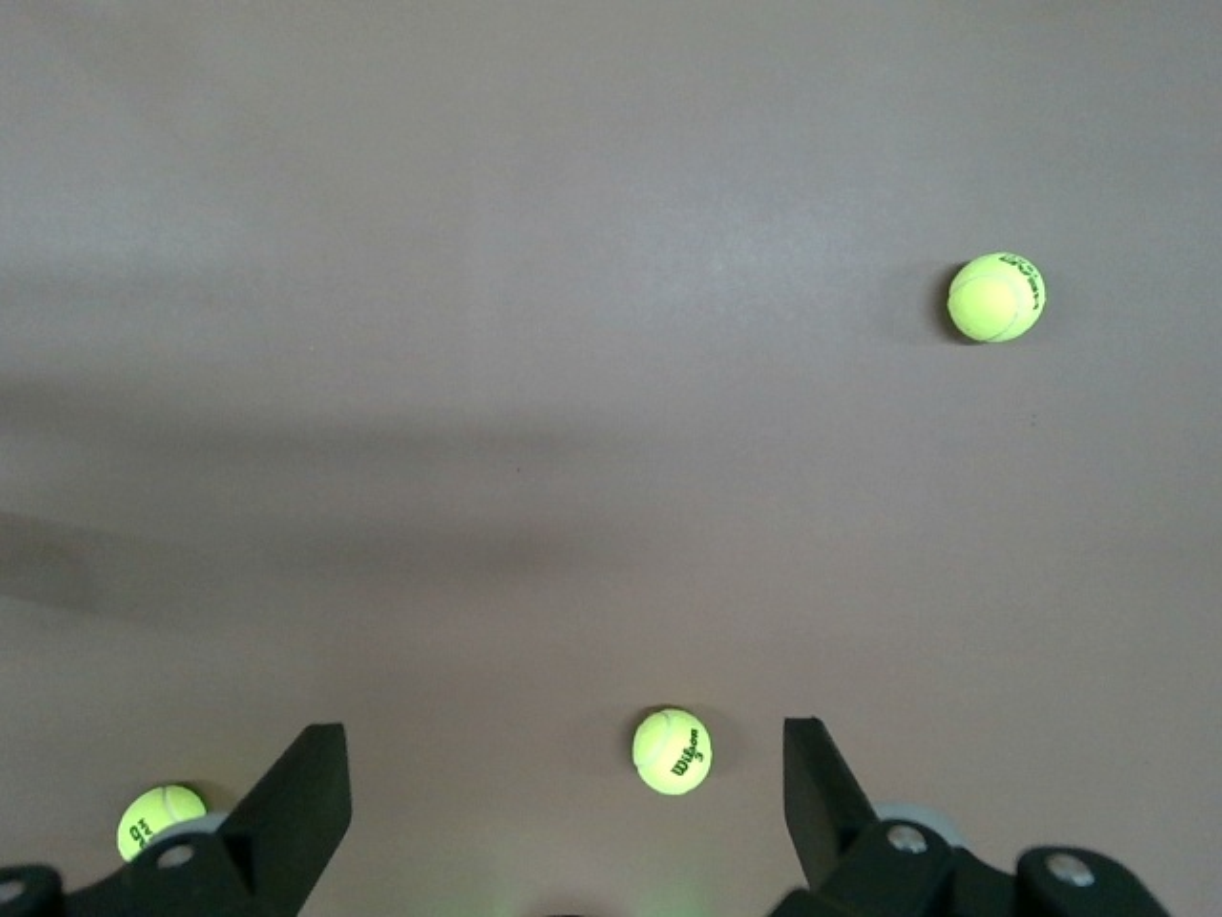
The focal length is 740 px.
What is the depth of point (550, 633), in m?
0.659
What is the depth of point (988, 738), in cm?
67.0
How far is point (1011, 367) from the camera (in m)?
0.606
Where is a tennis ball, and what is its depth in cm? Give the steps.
Location: (999, 297)
Endpoints: (997, 253), (997, 341)
Span in pixels = 341 - 253 = 88 px
Actual span: about 6.5 cm
Distance = focal length * actual span / span in pixels = 740 * 6.5 / 88 = 54.7 cm
